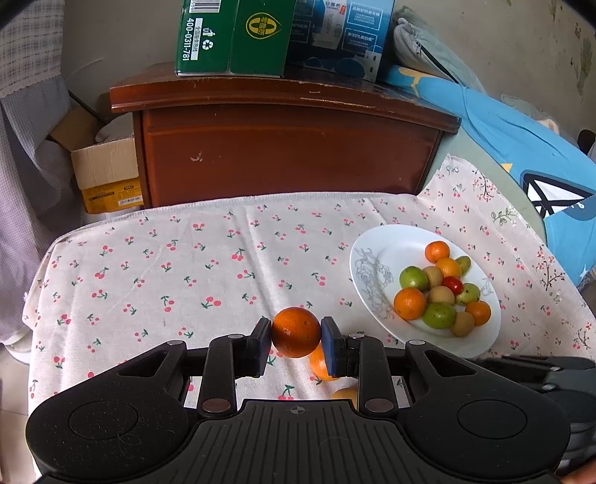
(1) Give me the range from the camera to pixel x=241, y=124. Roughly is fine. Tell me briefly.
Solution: 285 millimetres, roughly.
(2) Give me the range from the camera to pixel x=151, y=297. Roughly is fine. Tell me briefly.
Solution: 233 millimetres, roughly.
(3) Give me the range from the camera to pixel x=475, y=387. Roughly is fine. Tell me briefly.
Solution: 60 millimetres, roughly.
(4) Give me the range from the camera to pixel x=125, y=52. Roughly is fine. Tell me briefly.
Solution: 421 millimetres, roughly.
